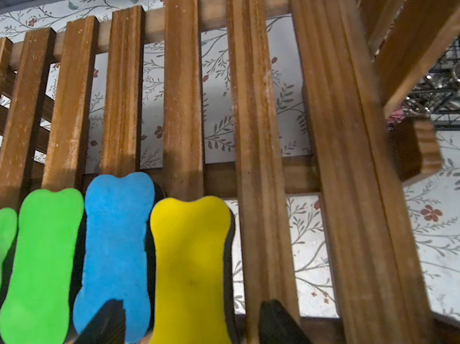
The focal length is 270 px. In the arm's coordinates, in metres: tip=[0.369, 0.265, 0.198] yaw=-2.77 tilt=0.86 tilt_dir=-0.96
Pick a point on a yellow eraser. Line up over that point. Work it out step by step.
Yellow eraser: pixel (189, 257)
Where the gripper would land: (206, 307)
Gap right in the picture ≈ -0.008 m
Gap up in the picture ≈ 0.018 m
Picture right, in the arm's axes = (cos(yaw), sin(yaw)) = (cos(-2.77), sin(-2.77)) = (-0.932, -0.363)
Picture up, in the arm's axes = (-sin(yaw), cos(yaw)) = (0.363, -0.932)
Move = gap right · picture right + gap up · picture up = -0.008 · (-0.932, -0.363) + 0.018 · (0.363, -0.932) = (0.014, -0.014) m
New position = tip + move = (0.369, 0.265) + (0.014, -0.014) = (0.383, 0.251) m
Distance to move = √(0.014² + (-0.014)²) = 0.01980 m
Lined up to begin with (within 0.02 m)? 0.01980 < 0.02, so yes
